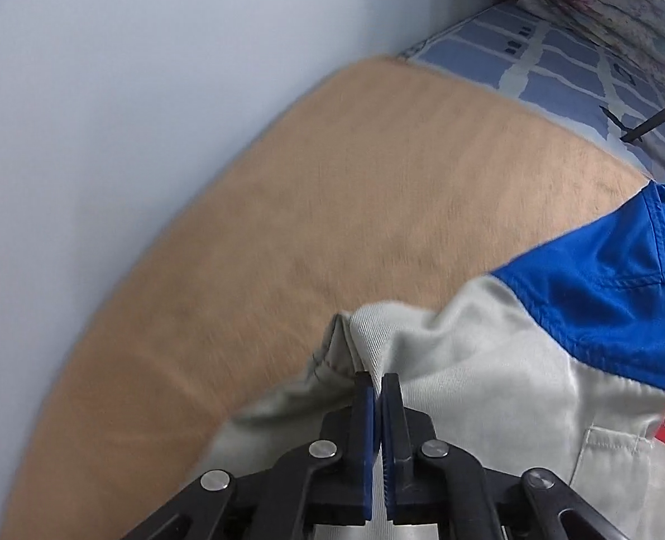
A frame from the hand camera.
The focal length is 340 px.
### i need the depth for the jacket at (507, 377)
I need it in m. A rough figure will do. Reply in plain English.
The depth is 0.15 m.

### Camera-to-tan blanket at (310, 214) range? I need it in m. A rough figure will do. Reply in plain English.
I'd estimate 0.23 m.

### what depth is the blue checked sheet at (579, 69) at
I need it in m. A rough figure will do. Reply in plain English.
0.38 m, roughly.

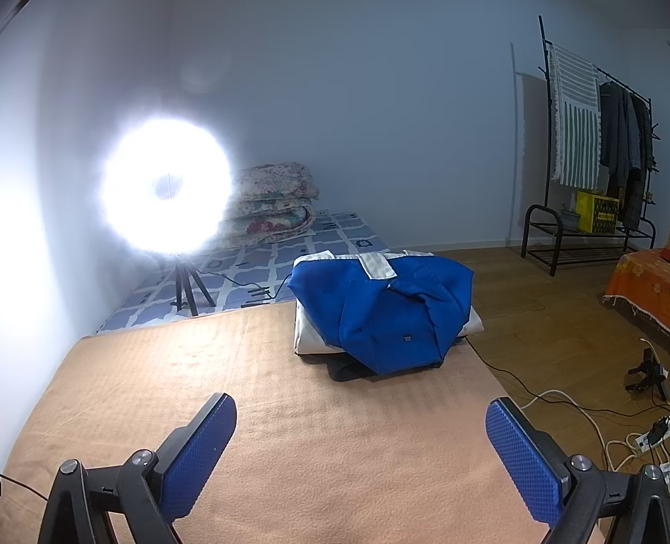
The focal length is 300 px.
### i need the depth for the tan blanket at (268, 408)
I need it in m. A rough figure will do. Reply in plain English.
The depth is 0.43 m.

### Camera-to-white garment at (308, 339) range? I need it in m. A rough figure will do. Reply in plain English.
I'd estimate 0.50 m.

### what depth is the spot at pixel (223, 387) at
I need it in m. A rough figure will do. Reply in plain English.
0.48 m, roughly.

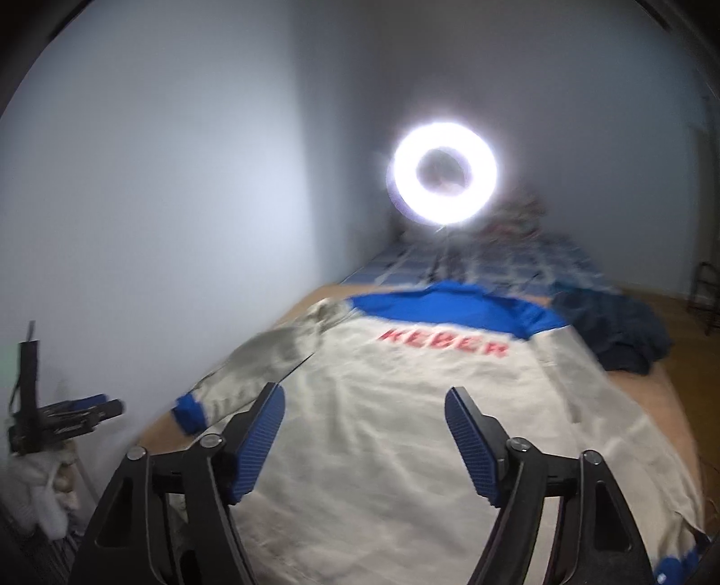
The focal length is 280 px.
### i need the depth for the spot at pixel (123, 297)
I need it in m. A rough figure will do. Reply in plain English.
The depth is 0.38 m.

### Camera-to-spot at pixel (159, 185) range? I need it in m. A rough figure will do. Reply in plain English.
I'd estimate 0.41 m.

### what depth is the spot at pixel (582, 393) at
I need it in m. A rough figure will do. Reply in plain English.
0.30 m, roughly.

